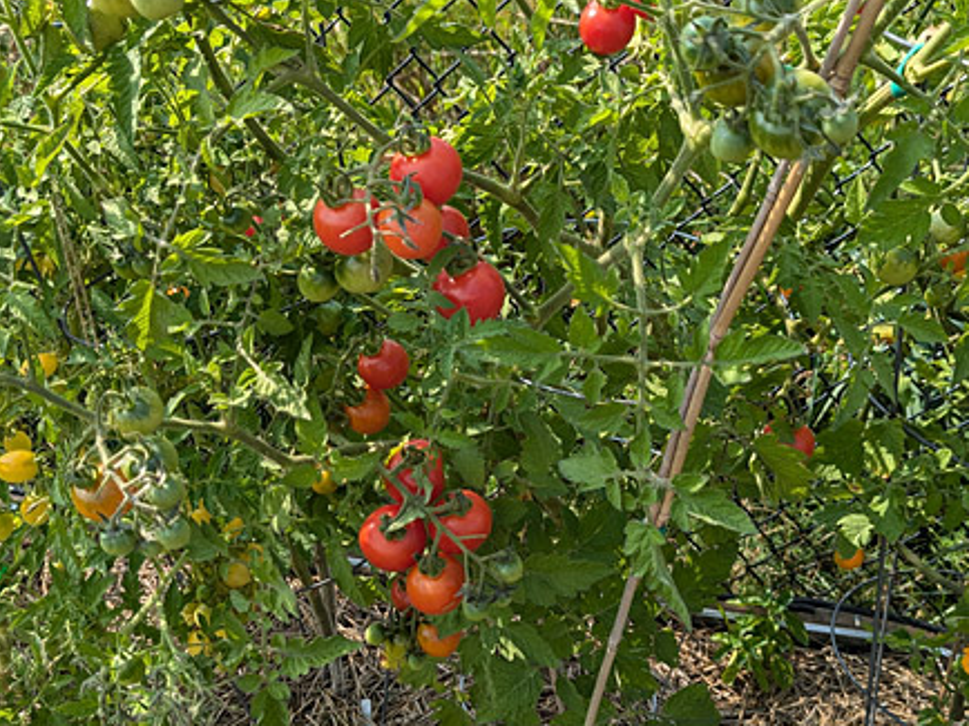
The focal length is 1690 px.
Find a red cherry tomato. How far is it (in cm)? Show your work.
Position in the image: (472, 291)
Endpoints: (434, 287), (505, 293)
Size in pixels = √((505 − 434)² + (293 − 287)²) = 71 px
Actual size ≈ 3.6 cm
Distance from the camera = focal length × actual size ÷ size in pixels = 1690 × 3.6 ÷ 71 = 85.7 cm
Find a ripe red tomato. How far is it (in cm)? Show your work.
Position in the image: (432, 170)
Endpoints: (391, 164), (461, 175)
Size in pixels = √((461 − 391)² + (175 − 164)²) = 71 px
Actual size ≈ 3.4 cm
Distance from the camera = focal length × actual size ÷ size in pixels = 1690 × 3.4 ÷ 71 = 80.9 cm
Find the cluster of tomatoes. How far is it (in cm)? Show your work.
Position in the image: (425, 543)
Endpoints: (423, 441), (429, 655)
Size in pixels = √((429 − 423)² + (655 − 441)²) = 214 px
Actual size ≈ 11.0 cm
Distance from the camera = focal length × actual size ÷ size in pixels = 1690 × 11.0 ÷ 214 = 86.9 cm
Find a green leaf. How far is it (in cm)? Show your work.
Position in the image: (755, 349)
Endpoints: (717, 349), (804, 349)
Size in pixels = 804 − 717 = 87 px
Actual size ≈ 3.9 cm
Distance from the camera = focal length × actual size ÷ size in pixels = 1690 × 3.9 ÷ 87 = 75.8 cm
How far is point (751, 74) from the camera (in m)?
0.66
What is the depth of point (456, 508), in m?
0.86
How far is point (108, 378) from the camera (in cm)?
93.4
